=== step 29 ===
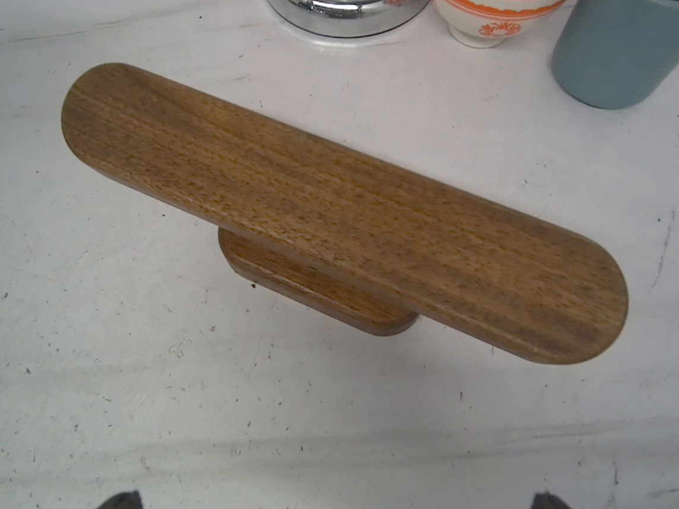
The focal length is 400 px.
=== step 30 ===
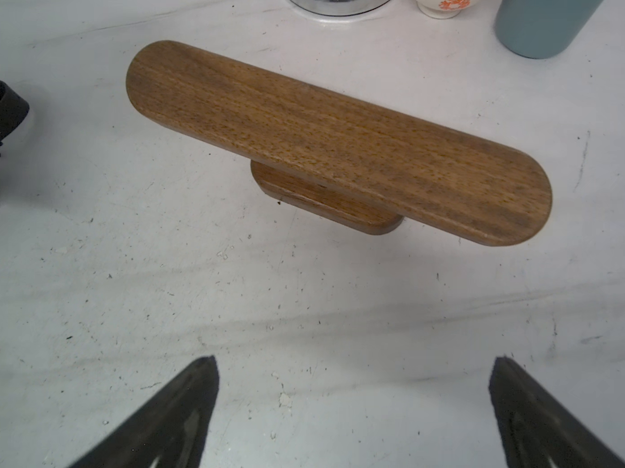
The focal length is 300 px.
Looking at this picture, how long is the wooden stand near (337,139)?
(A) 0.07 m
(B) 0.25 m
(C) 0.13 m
(B)
